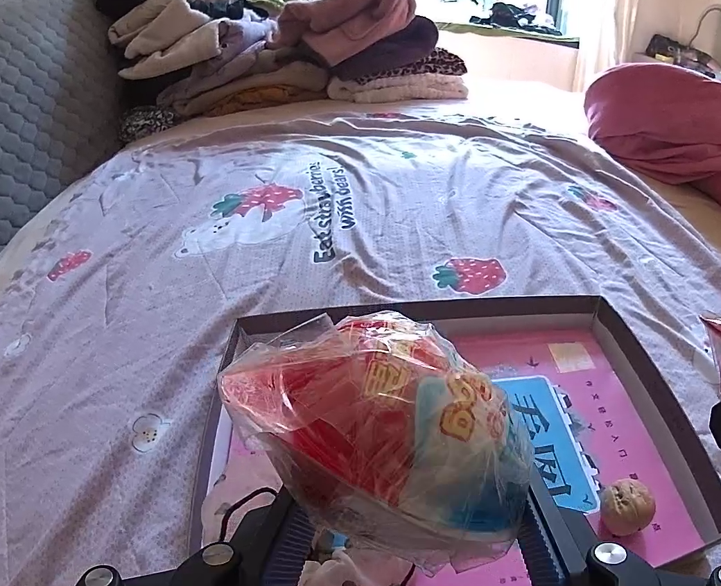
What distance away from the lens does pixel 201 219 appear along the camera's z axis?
512 millimetres

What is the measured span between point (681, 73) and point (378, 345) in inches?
35.37

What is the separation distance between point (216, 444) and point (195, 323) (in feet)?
0.47

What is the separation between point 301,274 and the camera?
406 millimetres

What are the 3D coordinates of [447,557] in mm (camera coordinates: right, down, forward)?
(18, 58, 80)

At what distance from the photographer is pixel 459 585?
0.17m

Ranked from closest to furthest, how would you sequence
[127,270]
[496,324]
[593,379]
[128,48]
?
[593,379]
[496,324]
[127,270]
[128,48]

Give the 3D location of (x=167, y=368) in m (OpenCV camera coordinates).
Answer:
(-0.154, 0.054, 0.312)

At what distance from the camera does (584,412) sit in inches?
10.17

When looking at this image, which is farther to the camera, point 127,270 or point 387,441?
point 127,270

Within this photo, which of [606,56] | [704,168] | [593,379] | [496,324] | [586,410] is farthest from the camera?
[606,56]

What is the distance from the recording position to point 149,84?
1027mm

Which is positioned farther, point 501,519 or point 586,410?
point 586,410

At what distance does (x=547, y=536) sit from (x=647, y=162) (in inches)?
32.45

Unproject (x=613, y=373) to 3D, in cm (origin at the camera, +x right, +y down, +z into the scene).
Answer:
(19.4, 5.7, 28.4)

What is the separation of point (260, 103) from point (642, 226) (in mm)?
973

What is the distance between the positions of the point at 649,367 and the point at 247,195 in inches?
19.70

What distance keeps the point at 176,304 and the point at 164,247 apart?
11.6 centimetres

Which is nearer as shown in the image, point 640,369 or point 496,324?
point 640,369

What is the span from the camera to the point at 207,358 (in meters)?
0.32

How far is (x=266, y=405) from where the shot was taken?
0.252 ft

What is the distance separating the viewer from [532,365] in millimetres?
300

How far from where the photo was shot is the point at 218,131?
0.80 meters
